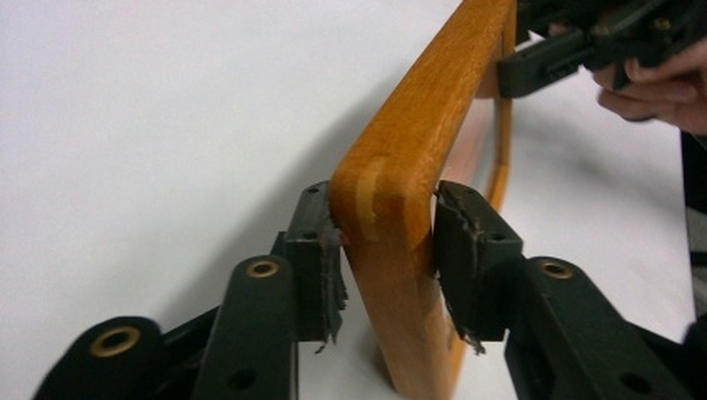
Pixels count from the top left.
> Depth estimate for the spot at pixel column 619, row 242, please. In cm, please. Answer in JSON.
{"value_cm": 25.5}
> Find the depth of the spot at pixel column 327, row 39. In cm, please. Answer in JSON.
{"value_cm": 31.0}
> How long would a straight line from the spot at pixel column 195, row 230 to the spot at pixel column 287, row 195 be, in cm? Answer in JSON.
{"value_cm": 5.2}
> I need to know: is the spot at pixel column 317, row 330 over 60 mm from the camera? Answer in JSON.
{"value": true}
